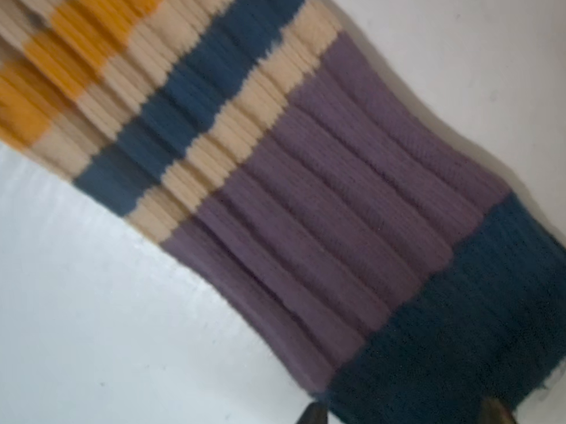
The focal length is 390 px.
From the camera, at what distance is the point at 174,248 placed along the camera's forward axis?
11.0 cm

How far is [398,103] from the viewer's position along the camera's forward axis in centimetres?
9.0

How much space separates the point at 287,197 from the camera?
0.341ft

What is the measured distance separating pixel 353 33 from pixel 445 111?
0.029m

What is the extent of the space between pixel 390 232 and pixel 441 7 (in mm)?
54

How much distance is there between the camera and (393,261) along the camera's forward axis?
101 millimetres

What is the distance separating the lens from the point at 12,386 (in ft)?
0.418

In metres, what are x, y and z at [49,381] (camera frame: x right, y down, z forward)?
(-0.059, 0.042, 0.125)

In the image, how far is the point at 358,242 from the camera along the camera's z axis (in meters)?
0.103

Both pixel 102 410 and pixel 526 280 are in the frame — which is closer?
pixel 526 280

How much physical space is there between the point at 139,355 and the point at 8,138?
0.190ft

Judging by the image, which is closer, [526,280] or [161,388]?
[526,280]

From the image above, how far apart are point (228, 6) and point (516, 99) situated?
0.240ft

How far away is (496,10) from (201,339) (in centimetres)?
11.1

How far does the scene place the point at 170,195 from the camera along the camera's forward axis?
4.24 inches

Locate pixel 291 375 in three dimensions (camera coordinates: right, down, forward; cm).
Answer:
(0.4, 4.3, 11.2)

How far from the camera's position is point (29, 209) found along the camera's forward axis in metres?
0.114

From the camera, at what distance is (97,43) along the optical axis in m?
0.103

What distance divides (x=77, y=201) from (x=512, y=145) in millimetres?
110

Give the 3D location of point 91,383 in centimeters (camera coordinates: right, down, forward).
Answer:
(-4.8, 4.3, 12.3)
